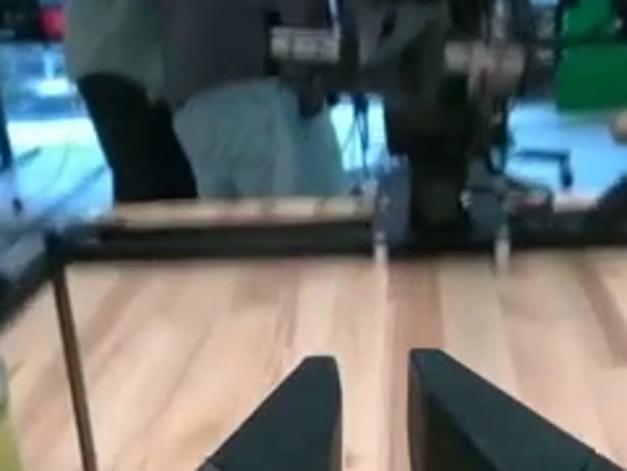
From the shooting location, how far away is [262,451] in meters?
0.08

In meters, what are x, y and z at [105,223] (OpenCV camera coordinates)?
(-0.219, -0.012, 0.886)

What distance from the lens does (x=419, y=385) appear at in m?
0.10

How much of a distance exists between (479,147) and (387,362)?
0.838 ft

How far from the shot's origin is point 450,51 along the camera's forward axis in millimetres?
567

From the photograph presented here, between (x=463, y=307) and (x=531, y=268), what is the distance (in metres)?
0.10

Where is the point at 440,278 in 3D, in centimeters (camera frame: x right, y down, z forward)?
(10.6, 3.7, 72.0)

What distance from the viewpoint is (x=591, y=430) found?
19.25 inches

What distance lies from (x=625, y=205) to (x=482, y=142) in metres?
0.14

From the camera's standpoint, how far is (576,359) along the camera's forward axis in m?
0.57

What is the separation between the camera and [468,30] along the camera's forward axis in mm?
571

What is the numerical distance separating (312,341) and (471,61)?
22.6 cm

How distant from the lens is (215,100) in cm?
119.8

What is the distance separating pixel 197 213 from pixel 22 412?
0.40 metres

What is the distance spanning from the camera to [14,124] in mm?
4835

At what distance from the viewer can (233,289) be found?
0.72 m

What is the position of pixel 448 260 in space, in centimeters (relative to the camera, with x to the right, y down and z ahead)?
(11.9, 2.2, 75.9)

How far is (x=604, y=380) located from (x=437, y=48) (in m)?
0.24
